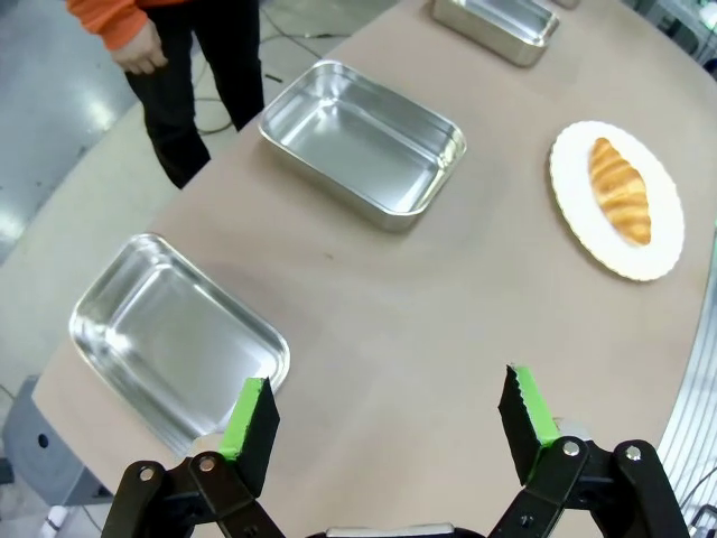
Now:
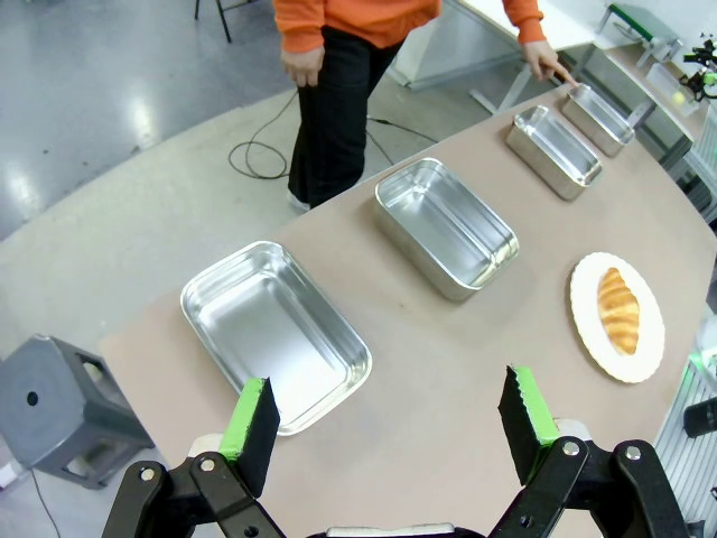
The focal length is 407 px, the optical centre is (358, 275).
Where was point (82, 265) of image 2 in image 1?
[64, 282]
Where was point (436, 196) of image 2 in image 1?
[351, 104]
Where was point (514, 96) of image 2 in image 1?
out of view
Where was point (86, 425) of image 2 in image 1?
hidden
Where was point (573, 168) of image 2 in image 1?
[524, 29]
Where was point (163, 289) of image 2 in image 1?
hidden
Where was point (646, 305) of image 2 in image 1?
[653, 178]
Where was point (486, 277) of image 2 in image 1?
[434, 189]
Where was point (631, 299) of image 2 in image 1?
[632, 175]
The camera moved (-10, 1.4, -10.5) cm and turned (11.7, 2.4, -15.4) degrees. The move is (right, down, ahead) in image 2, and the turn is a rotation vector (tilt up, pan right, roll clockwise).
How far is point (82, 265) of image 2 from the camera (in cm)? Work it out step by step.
Same point in image 1: (64, 282)
Lens distortion: too large to triangulate
Depth by eye: about 128.4 cm
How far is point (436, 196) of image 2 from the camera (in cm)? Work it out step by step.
Same point in image 1: (351, 104)
Lens distortion: too large to triangulate
Depth by eye: about 56.6 cm
